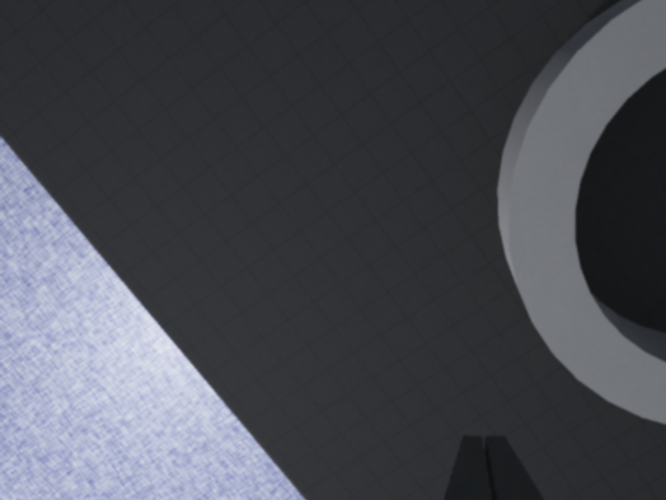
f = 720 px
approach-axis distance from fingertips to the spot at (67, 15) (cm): 5.1
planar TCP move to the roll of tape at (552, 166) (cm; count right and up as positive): 1.5, 5.4
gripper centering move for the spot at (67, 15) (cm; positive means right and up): -9.9, 8.7
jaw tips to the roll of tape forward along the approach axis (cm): 2.9
